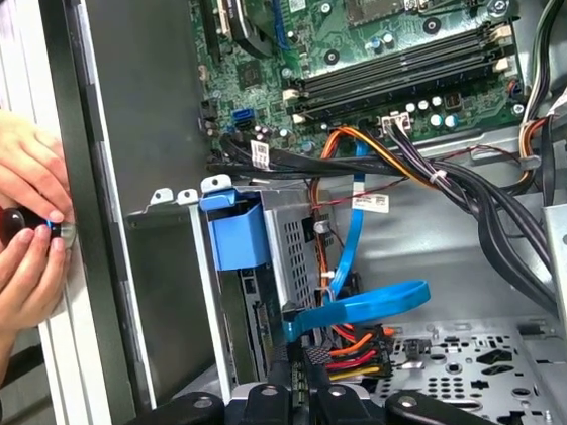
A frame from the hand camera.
Q1. Is the spot at (540,288) nearer than 30 centimeters to the camera or not?
A1. Yes

Q2. Could you work out the distance between the spot at (337,248) and the spot at (220,244) in cm? Tell me briefly.
A2. Roughly 11.9 centimeters in a straight line.

Q3. The spot at (6,179) or the spot at (153,246): which one is nearer the camera? Tell me briefly.
A3. The spot at (153,246), by the look of it.

Q4. Using depth, how far is the spot at (357,44) from the spot at (153,246) in cm? Tell me briefly.
A4. My estimate is 21.4 centimeters.

Q5. Determine whether the spot at (357,44) is positioned at a distance of less than 72 centimeters from the camera.
A5. Yes

Q6. Need depth of the spot at (337,248) from the camera. [cm] Tell me briefly.
A6. The spot at (337,248) sits about 29.7 centimeters away.

Q7. camera to the spot at (193,382) distance pls
[cm] Tell me briefly.
A7. Its depth is about 25.5 centimeters.

Q8. For this image, determine the depth of the spot at (220,244). [cm] Tell me briefly.
A8. Looks like 20.2 centimeters.

